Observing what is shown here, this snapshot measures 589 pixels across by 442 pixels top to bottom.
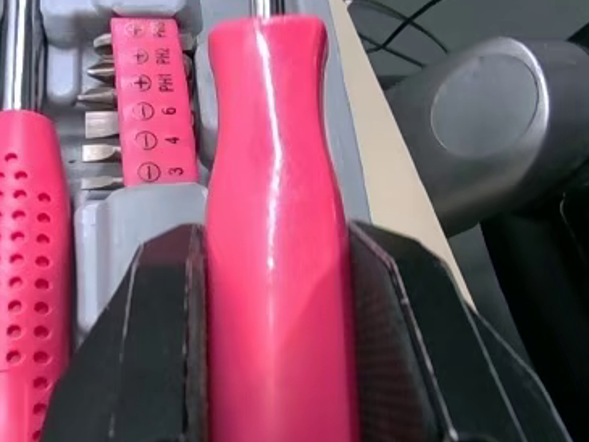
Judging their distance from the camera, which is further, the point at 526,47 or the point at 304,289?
the point at 526,47

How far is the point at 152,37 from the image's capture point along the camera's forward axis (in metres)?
0.128

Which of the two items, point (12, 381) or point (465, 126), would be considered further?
point (465, 126)

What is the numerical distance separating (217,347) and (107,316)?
0.056 ft

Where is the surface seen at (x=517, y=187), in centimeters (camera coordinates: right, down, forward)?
(11.8, -1.7, 34.8)

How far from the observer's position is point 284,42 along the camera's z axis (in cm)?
10.0

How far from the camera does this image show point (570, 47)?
14.02 inches

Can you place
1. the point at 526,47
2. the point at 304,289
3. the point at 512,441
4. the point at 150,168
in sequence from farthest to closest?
the point at 526,47 → the point at 150,168 → the point at 304,289 → the point at 512,441

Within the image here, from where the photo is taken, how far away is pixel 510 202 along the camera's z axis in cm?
36.0

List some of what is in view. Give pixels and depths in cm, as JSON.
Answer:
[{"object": "pink screwdriver", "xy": [273, 279], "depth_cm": 8.3}, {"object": "pink-handled hammer", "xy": [13, 197], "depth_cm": 10.4}, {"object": "bit holder", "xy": [146, 100], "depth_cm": 12.1}]

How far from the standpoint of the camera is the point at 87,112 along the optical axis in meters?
0.128

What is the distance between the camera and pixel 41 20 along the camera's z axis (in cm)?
13.1

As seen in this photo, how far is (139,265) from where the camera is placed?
7.7cm

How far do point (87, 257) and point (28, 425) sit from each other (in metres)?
0.030

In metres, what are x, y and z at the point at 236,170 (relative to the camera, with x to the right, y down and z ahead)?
(-0.009, -0.007, 0.092)

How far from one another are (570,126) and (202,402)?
31.8 centimetres

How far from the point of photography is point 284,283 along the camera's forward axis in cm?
8.3

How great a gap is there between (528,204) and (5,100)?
0.310 m
